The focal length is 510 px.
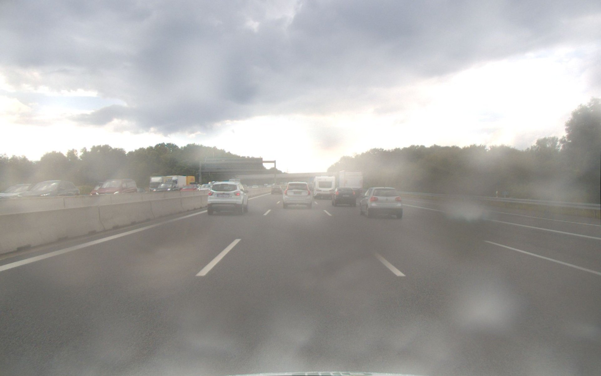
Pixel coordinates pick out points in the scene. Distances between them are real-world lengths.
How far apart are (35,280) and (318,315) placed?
4911 millimetres

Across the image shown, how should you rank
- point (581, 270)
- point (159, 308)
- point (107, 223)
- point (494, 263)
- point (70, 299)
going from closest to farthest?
point (159, 308), point (70, 299), point (581, 270), point (494, 263), point (107, 223)

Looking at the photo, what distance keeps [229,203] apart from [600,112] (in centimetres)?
3410

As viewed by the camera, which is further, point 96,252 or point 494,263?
point 96,252

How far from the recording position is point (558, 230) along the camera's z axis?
1815 cm

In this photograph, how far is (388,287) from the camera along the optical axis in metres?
7.77

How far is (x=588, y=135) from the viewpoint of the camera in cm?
4127

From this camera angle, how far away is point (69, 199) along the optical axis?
79.8 ft

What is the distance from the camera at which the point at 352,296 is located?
7104mm

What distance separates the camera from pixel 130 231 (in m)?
16.5

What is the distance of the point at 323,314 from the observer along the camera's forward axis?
6.06 meters

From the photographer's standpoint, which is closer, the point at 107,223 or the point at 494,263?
the point at 494,263

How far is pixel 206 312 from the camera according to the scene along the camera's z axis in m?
6.17

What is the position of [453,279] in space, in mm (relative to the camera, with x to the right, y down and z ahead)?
(2484, 1518, 8474)

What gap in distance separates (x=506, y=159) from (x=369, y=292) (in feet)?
213

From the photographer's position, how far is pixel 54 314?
595 centimetres

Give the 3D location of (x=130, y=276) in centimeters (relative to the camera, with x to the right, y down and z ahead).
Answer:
(-297, 148, 859)

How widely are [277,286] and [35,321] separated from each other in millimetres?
3343

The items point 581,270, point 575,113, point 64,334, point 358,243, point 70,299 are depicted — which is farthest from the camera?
point 575,113

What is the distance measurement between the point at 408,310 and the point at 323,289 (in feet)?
5.16

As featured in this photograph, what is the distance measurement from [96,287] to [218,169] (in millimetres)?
16792

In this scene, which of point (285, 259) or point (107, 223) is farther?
point (107, 223)

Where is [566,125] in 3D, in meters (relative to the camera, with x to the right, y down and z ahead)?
(22.98, -5.01, 44.46)
